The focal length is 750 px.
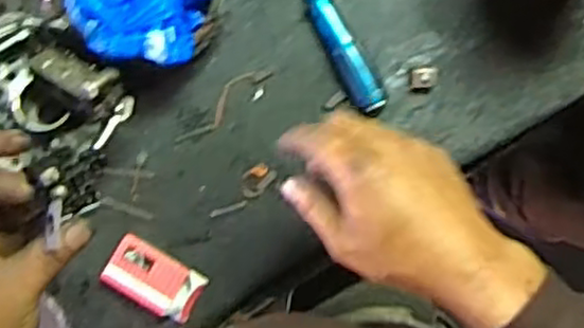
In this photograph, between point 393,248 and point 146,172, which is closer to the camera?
point 393,248

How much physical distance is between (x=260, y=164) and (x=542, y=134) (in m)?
0.850

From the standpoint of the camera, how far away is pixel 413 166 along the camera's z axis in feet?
1.506

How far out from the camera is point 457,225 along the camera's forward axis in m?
0.452

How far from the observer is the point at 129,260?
0.627 m

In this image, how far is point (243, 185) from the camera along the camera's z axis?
0.654 meters

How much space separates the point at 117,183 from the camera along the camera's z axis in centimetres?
64.2

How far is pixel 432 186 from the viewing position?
1.493 ft

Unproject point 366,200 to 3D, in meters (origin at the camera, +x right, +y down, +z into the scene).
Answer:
(0.043, 0.021, 0.447)

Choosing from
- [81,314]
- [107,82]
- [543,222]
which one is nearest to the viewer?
[107,82]

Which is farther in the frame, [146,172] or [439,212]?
[146,172]

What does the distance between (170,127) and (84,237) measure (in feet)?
0.752

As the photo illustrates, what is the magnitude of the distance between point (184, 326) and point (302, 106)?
0.216 m

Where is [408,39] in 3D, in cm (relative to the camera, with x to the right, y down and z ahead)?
(10.0, -10.7, 64.6)

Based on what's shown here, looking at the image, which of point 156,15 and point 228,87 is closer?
point 156,15

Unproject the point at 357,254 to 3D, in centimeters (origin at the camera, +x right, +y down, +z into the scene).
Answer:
(4.0, 5.5, 46.6)

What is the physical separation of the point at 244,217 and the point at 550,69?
0.951 ft

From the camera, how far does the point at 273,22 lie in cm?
63.9

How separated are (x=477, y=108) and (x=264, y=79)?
182 mm

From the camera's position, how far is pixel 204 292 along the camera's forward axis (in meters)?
0.656

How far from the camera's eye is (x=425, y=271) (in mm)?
445

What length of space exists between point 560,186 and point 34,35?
40.03 inches

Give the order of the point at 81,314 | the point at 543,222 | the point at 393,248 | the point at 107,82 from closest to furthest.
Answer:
1. the point at 393,248
2. the point at 107,82
3. the point at 81,314
4. the point at 543,222
